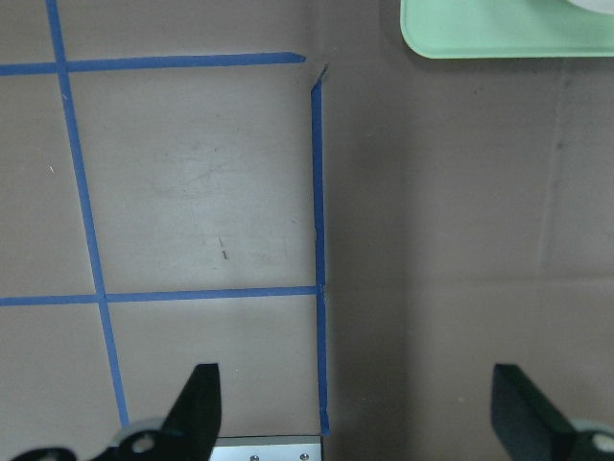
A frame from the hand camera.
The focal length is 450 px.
How far back from the lens is the spot at pixel (144, 156)?
A: 214.9 centimeters B: 472.0 centimeters C: 44.5 centimeters D: 97.8 centimeters
-> C
Looking at this photo, what's the depth of the spot at pixel (591, 86)?
A: 22.8 centimeters B: 6.2 centimeters C: 43.6 centimeters D: 11.9 centimeters
-> C
Give the depth of the spot at pixel (381, 300) relative to the camera.
A: 50.0 centimeters B: 84.1 centimeters C: 29.8 centimeters D: 17.7 centimeters
-> A
